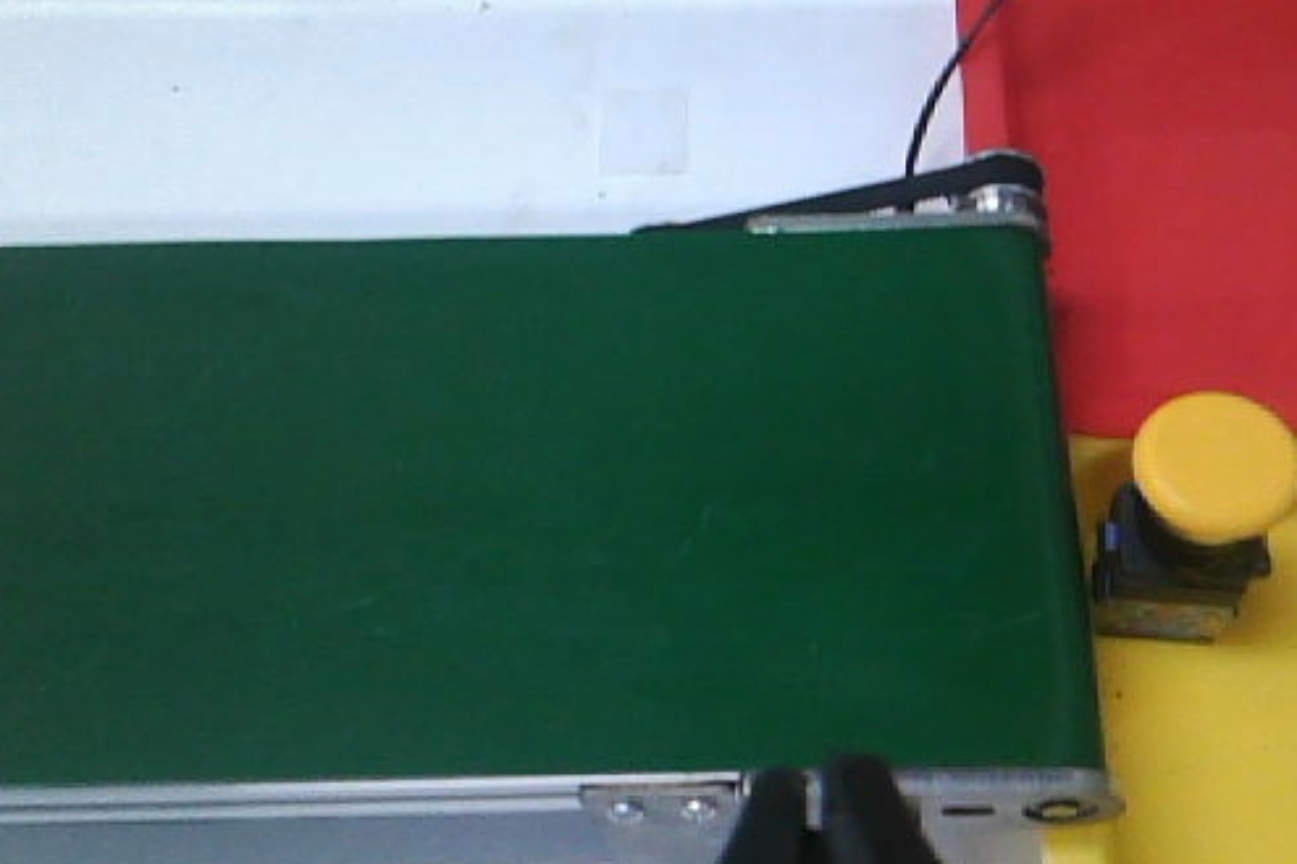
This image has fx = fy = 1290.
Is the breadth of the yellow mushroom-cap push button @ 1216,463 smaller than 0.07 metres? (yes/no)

yes

